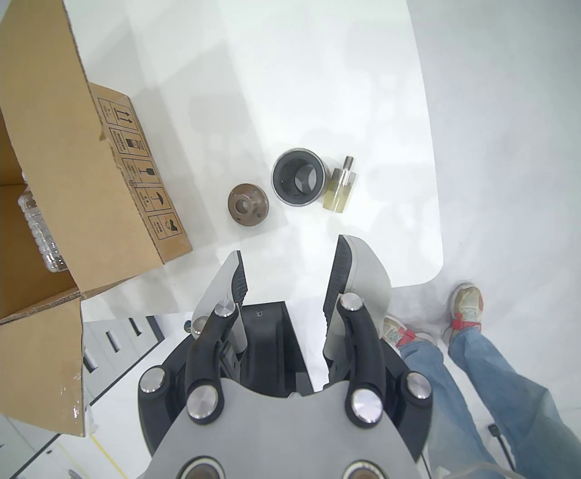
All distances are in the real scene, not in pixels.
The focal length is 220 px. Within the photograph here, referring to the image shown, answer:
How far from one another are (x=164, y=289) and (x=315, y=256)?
0.934ft

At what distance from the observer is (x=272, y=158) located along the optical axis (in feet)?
0.904

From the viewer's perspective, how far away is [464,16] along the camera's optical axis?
0.613m

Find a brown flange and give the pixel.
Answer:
[248,205]

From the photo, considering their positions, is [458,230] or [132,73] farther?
[458,230]

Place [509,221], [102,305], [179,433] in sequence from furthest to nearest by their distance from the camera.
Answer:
[509,221]
[102,305]
[179,433]

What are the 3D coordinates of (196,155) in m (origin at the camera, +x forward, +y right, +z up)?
(0.302, -0.127, 0.115)

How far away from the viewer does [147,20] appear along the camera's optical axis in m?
0.262

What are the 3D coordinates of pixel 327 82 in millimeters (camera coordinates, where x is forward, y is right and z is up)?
(237, 46, 174)

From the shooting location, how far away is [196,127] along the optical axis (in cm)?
29.1

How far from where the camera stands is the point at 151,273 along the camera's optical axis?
1.279ft

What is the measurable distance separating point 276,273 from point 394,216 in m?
0.173

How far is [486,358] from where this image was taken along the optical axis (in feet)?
2.126

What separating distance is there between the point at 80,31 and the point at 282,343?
822 millimetres

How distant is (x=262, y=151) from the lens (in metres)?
0.277

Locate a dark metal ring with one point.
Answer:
(299, 178)

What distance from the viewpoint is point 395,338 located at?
2.877 feet

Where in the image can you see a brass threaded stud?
(340, 194)

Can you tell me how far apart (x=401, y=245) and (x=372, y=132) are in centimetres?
13.6

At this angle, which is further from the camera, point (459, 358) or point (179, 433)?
point (459, 358)
